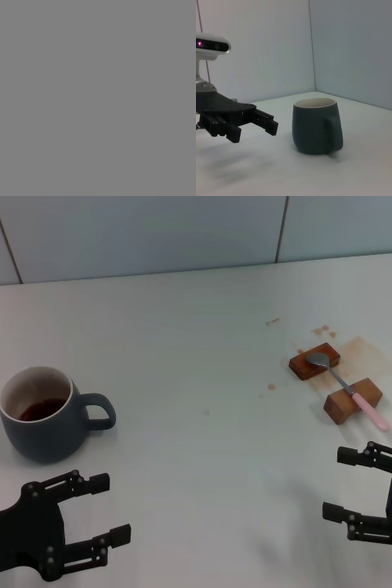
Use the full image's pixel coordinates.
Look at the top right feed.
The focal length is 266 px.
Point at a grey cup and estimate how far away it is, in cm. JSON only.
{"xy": [316, 125], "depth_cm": 46.7}
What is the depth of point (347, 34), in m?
0.825
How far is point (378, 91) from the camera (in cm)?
75.2
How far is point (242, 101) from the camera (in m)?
0.923
